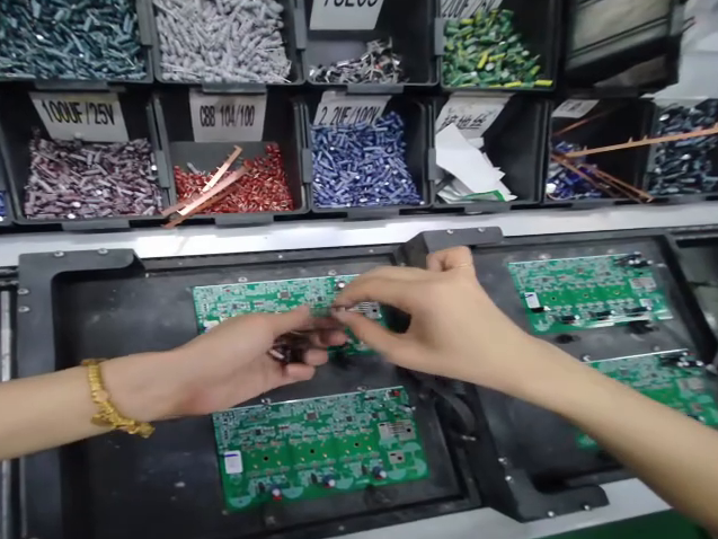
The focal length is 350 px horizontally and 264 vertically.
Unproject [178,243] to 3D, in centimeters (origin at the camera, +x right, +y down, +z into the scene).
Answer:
(-15.3, -3.1, 28.5)

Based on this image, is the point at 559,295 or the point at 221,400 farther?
the point at 559,295

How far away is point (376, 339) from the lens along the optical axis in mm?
216

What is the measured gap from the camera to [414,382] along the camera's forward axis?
304mm

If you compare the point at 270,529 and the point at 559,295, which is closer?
the point at 270,529

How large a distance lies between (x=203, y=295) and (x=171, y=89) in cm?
21.7

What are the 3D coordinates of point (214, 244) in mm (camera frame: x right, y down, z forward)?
(-123, -30, 295)

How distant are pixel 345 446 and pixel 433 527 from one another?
0.319ft

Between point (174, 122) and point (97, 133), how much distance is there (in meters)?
0.07

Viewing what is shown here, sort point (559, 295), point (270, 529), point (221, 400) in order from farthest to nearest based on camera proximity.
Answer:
point (559, 295) → point (270, 529) → point (221, 400)

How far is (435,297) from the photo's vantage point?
195mm

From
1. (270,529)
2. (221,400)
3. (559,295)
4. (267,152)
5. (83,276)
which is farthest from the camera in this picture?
(559,295)

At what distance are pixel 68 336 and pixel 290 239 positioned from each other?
0.21m

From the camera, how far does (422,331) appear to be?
0.20 metres

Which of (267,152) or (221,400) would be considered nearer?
(221,400)

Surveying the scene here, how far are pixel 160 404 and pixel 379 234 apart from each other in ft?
0.90

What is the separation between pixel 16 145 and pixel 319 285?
294 mm

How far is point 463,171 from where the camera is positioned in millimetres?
425

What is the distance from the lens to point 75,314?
0.756 ft

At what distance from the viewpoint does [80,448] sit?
0.623 feet

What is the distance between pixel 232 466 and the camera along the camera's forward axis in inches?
8.75

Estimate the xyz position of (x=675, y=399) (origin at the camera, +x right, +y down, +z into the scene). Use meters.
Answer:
(0.293, 0.169, 0.398)

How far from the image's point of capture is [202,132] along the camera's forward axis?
33.5cm
